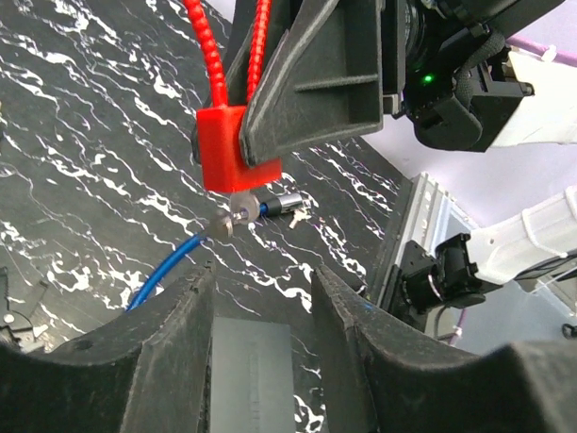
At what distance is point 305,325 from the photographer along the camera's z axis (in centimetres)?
52.8

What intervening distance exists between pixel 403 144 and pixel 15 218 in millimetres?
663

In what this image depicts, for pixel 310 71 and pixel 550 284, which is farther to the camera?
pixel 550 284

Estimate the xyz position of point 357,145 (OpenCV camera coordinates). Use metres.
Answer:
(0.129, -0.132, 0.774)

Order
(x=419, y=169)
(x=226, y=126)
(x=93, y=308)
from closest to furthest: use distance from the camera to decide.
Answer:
(x=226, y=126), (x=93, y=308), (x=419, y=169)

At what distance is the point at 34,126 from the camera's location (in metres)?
0.45

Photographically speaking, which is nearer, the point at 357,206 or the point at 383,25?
the point at 383,25

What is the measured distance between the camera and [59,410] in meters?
0.04

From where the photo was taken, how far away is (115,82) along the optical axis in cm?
53.2

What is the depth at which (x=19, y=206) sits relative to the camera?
399 millimetres

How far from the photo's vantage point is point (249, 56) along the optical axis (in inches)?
6.87

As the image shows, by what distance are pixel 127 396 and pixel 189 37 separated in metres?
0.69

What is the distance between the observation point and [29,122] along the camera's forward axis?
1.455ft

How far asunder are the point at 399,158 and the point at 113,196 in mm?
560

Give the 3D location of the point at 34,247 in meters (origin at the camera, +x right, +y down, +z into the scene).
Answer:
(-0.253, 0.031, 0.390)

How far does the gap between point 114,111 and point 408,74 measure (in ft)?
1.26

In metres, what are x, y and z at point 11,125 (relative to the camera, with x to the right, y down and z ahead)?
(-0.305, -0.100, 0.431)

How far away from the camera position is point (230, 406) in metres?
0.41

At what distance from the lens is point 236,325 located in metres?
0.45

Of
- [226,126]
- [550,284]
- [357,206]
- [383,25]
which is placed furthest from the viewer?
[550,284]

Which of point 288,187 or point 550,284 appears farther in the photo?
point 550,284

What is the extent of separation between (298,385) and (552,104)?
38.0 cm

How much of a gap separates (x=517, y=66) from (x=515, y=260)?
290mm
